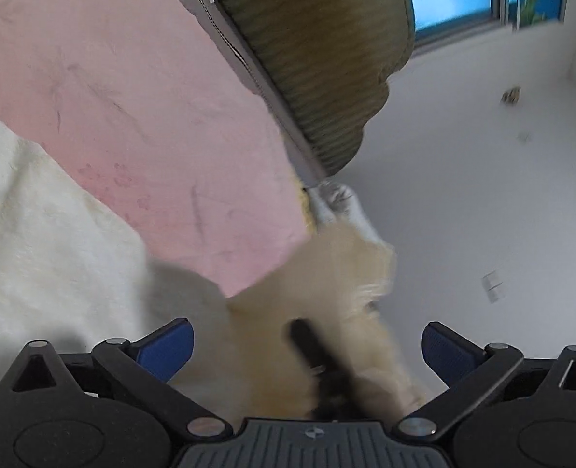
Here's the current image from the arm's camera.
Judging by eye, the spot at x=32, y=250 is 0.13 meters from the camera.
The depth of the spot at x=465, y=118 is 2.05 meters.
The distance between the lens and the spot at x=400, y=110 is 1.91 meters.
From where the picture was taken, the spot at x=347, y=83 is about 1.64 meters away.
Comparing the spot at x=94, y=277 with the spot at x=455, y=143, the object at greater depth is the spot at x=455, y=143.
From the lens, the spot at x=493, y=244 is about 1.76 meters away.
